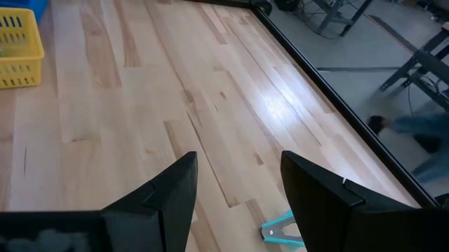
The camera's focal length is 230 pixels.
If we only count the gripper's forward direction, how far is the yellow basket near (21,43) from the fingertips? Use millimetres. 272 millimetres
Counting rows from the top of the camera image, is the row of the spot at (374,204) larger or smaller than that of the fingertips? larger
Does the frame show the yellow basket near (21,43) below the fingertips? no
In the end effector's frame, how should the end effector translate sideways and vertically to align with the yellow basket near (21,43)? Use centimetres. left 32.0 centimetres, up 5.2 centimetres
